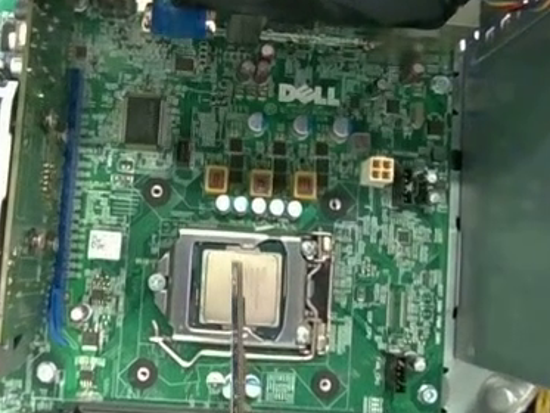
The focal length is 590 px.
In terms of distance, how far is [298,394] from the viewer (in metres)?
0.24

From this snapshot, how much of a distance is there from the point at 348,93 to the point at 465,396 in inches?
5.55

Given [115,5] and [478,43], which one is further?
[478,43]

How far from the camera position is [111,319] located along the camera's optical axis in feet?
0.76

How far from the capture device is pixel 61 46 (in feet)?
0.67

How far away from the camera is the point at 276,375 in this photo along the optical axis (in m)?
0.24

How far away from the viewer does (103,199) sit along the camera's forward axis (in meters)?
0.24

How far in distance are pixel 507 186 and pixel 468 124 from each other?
0.05m

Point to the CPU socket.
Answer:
(260,291)

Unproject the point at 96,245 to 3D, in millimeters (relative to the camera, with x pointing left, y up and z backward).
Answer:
(73, -16, -233)

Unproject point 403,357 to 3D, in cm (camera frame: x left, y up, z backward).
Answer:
(-5.3, -6.3, -24.8)

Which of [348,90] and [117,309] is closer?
[117,309]

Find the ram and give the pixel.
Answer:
(236, 347)

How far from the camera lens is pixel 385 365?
248mm

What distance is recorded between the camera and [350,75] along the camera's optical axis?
0.853ft

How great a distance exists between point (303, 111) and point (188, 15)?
2.45 inches

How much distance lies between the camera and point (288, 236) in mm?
244
